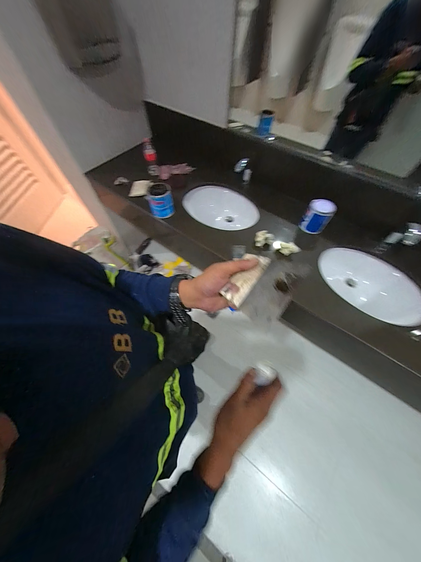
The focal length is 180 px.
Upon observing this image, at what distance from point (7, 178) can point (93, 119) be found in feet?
4.910

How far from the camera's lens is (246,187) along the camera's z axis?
3.758ft

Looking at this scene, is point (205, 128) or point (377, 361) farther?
point (377, 361)

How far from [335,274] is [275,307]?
0.965 meters

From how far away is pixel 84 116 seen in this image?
103.7 centimetres

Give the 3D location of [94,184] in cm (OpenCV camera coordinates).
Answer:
(-74.0, -61.7, 118.4)

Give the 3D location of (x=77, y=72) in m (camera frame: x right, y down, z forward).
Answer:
(-0.608, -0.950, 0.845)

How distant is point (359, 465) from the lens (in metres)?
1.115

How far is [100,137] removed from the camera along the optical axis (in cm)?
115.0

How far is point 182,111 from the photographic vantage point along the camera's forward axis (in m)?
1.100

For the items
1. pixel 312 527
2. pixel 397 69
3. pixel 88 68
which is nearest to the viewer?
pixel 88 68

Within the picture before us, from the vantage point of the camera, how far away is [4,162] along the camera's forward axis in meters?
1.646

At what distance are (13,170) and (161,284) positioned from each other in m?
2.488

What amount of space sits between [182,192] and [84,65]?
0.642m

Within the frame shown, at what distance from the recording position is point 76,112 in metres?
1.019

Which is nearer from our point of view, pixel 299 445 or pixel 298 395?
pixel 299 445

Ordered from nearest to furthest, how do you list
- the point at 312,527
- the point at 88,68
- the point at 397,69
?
1. the point at 88,68
2. the point at 312,527
3. the point at 397,69

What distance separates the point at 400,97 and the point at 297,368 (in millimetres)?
2081

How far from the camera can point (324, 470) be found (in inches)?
43.73

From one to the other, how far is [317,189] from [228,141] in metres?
0.601

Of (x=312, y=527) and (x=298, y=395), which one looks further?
(x=298, y=395)

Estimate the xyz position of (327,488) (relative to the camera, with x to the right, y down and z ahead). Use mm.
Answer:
(669, 1184, 1058)

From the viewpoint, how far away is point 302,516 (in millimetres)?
1013
